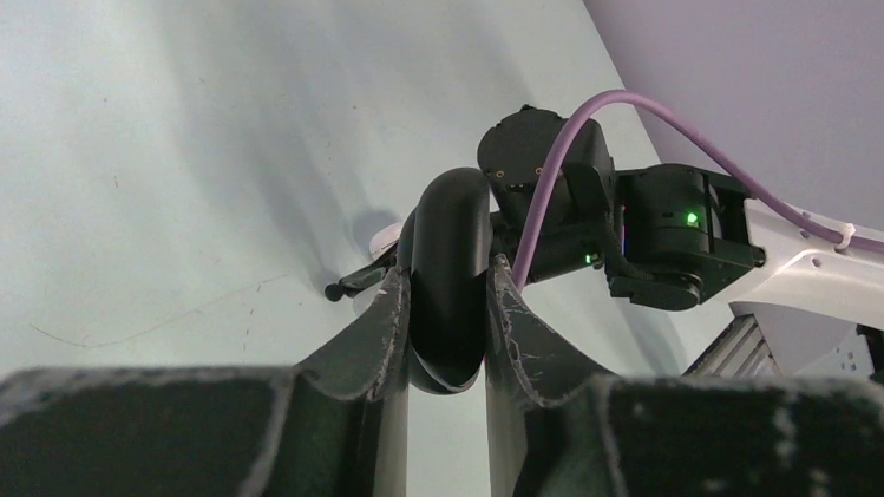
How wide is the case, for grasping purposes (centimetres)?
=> Best guess: 2.0 cm.
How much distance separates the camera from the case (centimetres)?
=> 13.7 cm or so.
